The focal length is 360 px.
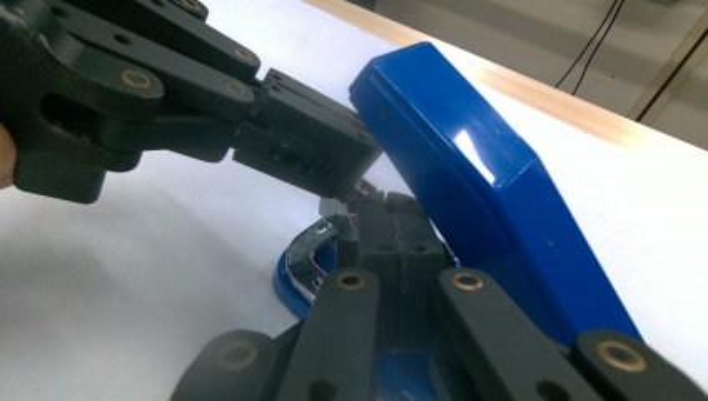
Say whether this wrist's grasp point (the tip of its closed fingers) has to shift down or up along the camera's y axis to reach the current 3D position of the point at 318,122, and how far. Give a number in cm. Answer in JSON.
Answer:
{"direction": "up", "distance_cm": 2.7}

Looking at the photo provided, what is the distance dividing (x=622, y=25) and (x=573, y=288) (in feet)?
4.223

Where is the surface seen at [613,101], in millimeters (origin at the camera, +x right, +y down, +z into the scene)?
(816, -310, 1129)

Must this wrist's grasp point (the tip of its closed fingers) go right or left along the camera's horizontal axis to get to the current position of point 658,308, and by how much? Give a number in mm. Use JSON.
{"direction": "right", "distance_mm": 115}

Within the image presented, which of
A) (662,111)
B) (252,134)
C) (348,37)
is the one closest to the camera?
(252,134)

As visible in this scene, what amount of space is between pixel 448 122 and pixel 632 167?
0.203 metres

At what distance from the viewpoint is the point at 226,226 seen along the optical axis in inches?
6.06

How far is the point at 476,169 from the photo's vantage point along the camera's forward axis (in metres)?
0.075

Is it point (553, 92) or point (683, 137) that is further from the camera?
point (683, 137)

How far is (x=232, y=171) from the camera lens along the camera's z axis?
0.583 feet

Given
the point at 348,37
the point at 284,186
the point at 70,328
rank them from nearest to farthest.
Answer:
the point at 70,328
the point at 284,186
the point at 348,37

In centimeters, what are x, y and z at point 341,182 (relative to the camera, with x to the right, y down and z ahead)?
(-0.3, -0.5, 10.6)

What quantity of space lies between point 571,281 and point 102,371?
0.432 feet

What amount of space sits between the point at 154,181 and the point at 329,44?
0.186 m

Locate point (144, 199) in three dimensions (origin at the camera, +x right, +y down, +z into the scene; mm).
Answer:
(-93, 0, 160)

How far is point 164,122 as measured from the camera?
7.4 cm

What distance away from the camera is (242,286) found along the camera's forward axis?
13.5 centimetres

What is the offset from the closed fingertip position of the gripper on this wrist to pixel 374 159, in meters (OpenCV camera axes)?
(-0.003, -0.018, -0.006)

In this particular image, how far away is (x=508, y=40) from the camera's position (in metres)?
1.190

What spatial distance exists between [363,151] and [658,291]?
146 mm

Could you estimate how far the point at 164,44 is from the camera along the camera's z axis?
93mm

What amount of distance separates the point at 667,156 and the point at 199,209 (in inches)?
12.65

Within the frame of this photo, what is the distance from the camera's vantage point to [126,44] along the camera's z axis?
0.242 feet

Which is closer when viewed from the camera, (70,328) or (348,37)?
(70,328)

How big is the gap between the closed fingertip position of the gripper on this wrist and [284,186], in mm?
75

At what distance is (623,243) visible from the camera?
0.557 feet

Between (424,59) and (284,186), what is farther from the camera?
(284,186)
